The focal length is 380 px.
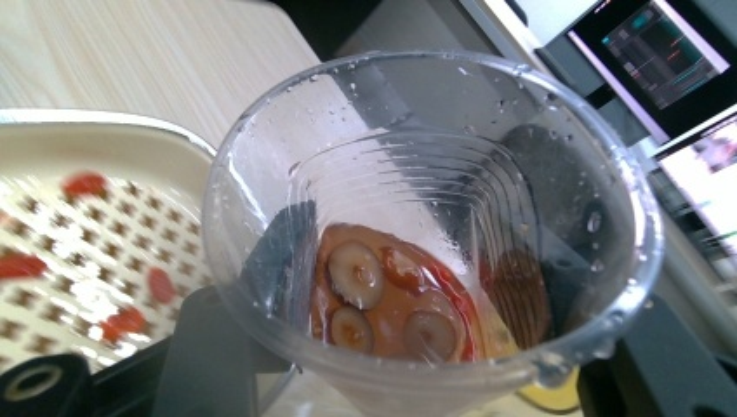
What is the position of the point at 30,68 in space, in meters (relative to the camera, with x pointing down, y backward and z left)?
(-0.111, -0.300, 0.269)

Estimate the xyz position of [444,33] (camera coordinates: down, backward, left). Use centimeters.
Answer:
(-73.0, -157.6, -31.9)

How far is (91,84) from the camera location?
1.055 ft

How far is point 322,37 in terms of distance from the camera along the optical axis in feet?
4.547

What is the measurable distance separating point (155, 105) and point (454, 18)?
1467 millimetres

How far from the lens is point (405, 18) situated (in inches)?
64.94

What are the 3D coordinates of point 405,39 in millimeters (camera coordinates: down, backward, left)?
(-753, -1678, -169)

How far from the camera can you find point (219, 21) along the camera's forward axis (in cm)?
47.1

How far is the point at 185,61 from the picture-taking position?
15.73 inches

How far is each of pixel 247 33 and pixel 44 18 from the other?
21.8cm

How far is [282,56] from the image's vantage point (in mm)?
522

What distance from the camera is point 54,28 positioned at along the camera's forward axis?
0.328 m

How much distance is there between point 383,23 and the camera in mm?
1715

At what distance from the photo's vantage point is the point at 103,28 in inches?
14.01

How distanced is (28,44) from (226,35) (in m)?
0.204

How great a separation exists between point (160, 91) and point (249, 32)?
0.628 ft

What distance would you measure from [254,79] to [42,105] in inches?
8.51
